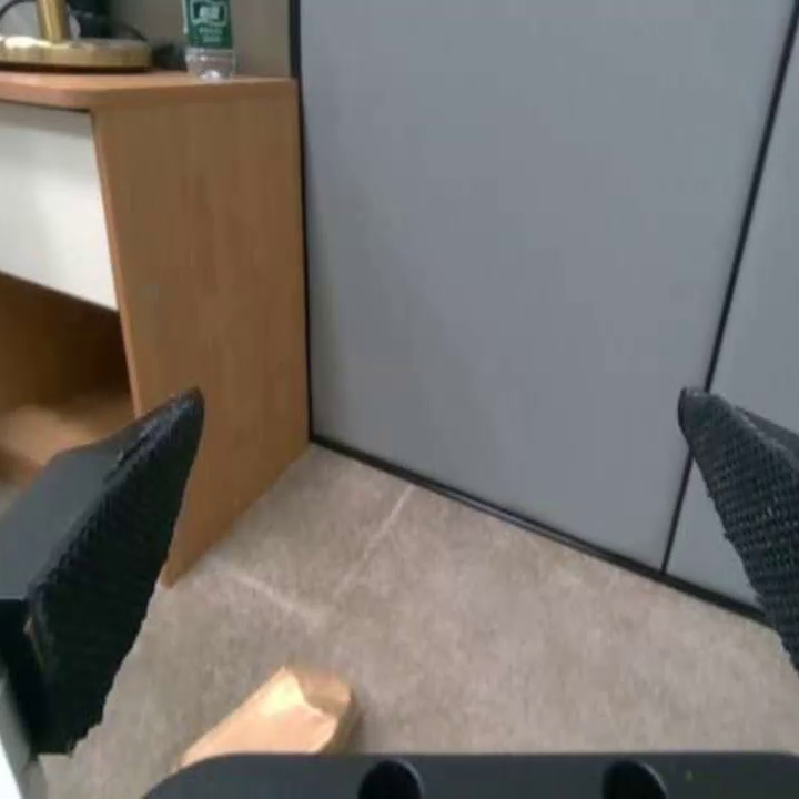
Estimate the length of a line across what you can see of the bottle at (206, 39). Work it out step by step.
True span ≈ 5.4 cm
Edges: (187, 40), (232, 38)
Span in pixels = sqrt((232 - 187)^2 + (40 - 38)^2) = 45 px
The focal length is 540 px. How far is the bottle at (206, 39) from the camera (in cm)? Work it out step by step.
Distance from the camera = focal length * true span / span in pixels = 540 * 5.4 / 45 = 64.8 cm
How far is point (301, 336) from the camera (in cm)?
85.3
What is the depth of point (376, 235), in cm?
75.9
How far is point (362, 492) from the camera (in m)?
0.839
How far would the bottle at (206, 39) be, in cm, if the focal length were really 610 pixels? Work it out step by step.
Distance from the camera = focal length * true span / span in pixels = 610 * 5.4 / 45 = 73.2 cm
